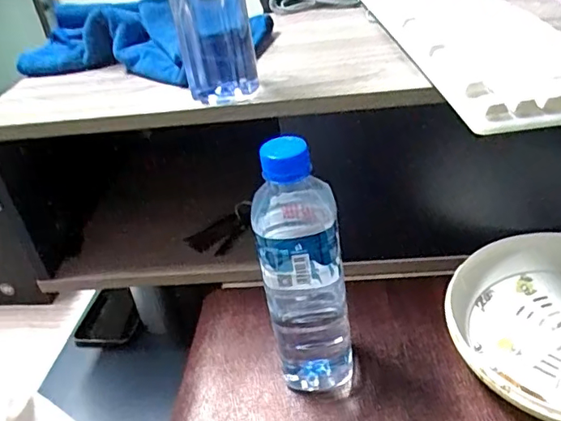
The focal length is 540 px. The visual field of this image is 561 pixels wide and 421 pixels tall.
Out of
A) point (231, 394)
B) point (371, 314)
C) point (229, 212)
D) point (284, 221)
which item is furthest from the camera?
point (229, 212)

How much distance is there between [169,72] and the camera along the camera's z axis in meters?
0.531

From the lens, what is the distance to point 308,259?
371 millimetres

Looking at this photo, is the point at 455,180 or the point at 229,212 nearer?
the point at 455,180

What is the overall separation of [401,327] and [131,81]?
35.8 centimetres

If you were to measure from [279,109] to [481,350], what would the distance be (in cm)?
26.7

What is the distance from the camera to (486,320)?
478 millimetres

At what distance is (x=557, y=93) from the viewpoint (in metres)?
0.348

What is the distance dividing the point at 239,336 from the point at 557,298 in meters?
0.297

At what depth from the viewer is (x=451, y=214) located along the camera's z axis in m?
0.556

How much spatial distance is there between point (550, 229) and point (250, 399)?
1.100 ft

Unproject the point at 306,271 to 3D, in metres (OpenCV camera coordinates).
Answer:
(0.019, 0.043, 0.377)

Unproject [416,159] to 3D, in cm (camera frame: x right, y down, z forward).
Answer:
(13.2, -4.9, 51.4)

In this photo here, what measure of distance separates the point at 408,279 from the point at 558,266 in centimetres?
14.3

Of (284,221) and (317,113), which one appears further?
(317,113)

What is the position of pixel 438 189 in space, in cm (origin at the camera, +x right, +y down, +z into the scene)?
(16.1, -2.1, 53.9)

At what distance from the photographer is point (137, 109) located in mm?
486

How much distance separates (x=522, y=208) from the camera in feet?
1.735

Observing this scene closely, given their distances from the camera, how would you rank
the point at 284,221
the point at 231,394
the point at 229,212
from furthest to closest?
the point at 229,212 → the point at 231,394 → the point at 284,221

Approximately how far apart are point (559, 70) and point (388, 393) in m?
0.284

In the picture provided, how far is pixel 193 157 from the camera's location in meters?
0.530

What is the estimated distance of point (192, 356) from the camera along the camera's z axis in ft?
1.668

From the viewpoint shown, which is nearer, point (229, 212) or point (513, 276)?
point (513, 276)
